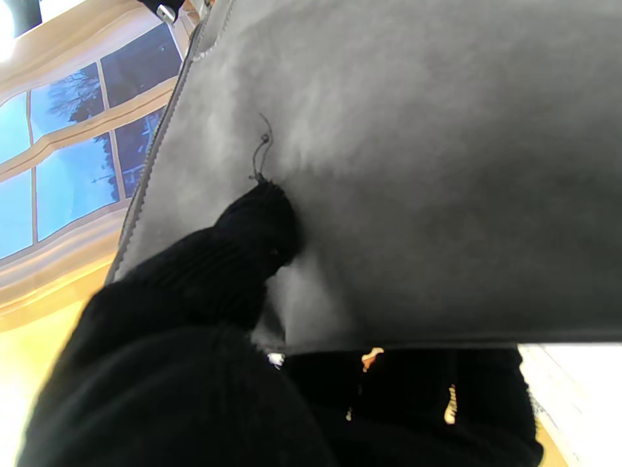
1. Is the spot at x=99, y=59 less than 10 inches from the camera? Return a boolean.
False
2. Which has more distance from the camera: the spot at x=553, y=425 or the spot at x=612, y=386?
The spot at x=553, y=425.
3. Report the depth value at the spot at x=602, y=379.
13.2 inches.
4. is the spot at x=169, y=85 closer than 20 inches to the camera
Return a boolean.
False
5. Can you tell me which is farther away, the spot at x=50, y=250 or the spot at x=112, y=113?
The spot at x=112, y=113.
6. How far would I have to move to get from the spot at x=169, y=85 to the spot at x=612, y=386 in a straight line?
36.5 inches.
